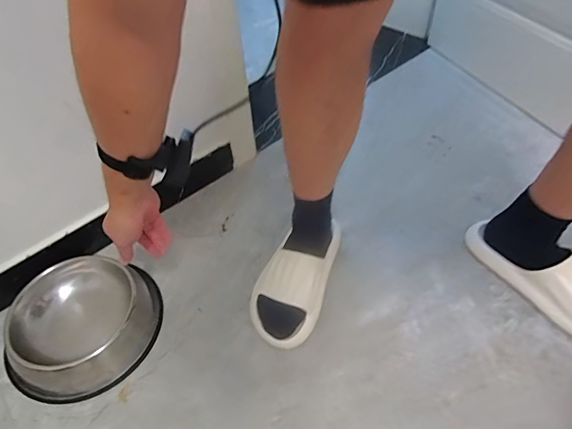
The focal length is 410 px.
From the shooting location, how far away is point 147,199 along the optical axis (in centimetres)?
57.4

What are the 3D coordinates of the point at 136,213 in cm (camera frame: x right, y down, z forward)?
(-20.7, 0.0, 55.9)

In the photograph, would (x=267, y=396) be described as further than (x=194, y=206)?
No

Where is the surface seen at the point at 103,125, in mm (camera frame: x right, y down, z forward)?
(-185, -89, 411)

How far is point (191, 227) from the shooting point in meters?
0.879

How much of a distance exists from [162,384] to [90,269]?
0.261 m

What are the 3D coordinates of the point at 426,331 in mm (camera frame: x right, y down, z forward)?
(235, 198, 694)

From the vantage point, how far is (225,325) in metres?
0.717

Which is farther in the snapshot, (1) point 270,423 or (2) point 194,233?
(2) point 194,233

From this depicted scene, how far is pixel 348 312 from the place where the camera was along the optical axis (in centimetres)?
73.0

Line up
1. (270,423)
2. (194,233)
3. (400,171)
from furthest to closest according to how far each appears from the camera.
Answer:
1. (400,171)
2. (194,233)
3. (270,423)

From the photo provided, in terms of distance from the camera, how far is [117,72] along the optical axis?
0.370m

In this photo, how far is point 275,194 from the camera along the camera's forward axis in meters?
0.922

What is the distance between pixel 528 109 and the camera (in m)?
1.062

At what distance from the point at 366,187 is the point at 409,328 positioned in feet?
1.176

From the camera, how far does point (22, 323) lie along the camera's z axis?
69.2cm

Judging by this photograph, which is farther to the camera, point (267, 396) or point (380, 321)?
point (380, 321)

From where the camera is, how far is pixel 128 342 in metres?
0.687

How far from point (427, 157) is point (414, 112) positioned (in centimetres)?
18.3

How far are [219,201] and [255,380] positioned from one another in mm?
417

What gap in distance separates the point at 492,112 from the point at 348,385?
2.656ft

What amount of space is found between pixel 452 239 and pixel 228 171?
20.32 inches

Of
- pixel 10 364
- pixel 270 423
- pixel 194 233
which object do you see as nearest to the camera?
pixel 270 423
